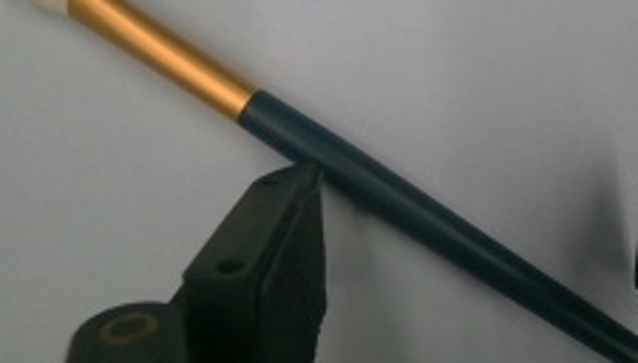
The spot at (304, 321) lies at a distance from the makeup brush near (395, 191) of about 34 millimeters.
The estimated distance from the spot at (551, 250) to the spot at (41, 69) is 96 millimeters.
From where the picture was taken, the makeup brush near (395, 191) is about 106 millimeters away.
